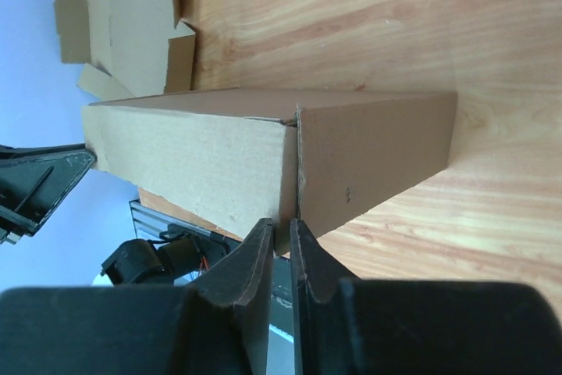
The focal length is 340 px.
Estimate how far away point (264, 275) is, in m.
0.096
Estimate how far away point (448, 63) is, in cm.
25.3
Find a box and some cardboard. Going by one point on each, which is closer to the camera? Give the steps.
Box: pixel (122, 35), depth ≈ 63.3 cm
Cardboard: pixel (248, 154), depth ≈ 14.8 cm
Depths: 14.8 < 63.3
Closer: cardboard
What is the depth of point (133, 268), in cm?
49.6
